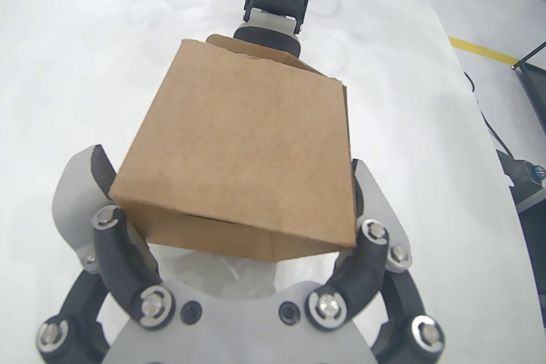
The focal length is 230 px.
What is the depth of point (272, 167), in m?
0.083
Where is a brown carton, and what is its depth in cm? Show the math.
Position in the image: (237, 162)
Edge pixels: (138, 131), (350, 166)
Size in the image = √((350 - 138)² + (166 - 131)²) = 215 px
True size ≈ 8.1 cm
Distance from the camera = focal length · true size / size in the image = 230 · 8.1 / 215 = 8.7 cm
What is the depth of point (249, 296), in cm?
13.5
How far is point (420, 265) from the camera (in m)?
0.162
